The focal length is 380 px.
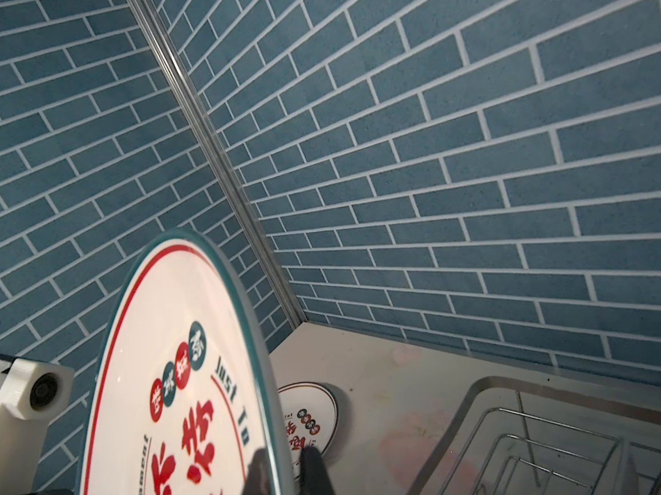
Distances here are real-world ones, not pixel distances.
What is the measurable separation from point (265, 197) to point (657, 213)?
0.625 metres

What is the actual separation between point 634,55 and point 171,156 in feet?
2.418

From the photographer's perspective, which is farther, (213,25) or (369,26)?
(213,25)

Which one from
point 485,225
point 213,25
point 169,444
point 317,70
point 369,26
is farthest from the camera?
point 213,25

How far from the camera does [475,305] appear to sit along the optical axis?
24.11 inches

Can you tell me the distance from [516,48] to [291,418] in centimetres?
57.5

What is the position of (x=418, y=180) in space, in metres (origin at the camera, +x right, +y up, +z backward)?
(0.121, 0.088, -0.562)

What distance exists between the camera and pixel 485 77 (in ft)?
1.445

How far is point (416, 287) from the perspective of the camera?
674 mm

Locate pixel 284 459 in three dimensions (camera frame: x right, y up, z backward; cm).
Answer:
(-1.0, -4.0, -7.7)

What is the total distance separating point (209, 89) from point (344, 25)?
0.374 m

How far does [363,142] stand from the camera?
58.7 cm

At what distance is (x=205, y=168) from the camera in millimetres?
846

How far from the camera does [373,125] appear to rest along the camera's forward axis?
562mm

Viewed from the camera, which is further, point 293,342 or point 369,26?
point 293,342

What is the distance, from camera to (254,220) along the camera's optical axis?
898 millimetres

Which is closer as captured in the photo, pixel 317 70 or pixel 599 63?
pixel 599 63

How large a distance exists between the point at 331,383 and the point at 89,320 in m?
0.464

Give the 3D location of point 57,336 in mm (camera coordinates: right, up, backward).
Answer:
(-493, -151, -638)

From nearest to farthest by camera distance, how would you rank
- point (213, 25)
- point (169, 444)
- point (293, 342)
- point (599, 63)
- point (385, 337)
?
1. point (169, 444)
2. point (599, 63)
3. point (213, 25)
4. point (385, 337)
5. point (293, 342)

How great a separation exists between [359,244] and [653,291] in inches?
15.46

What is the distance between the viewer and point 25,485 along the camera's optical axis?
203 mm

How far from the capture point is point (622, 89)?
1.242ft
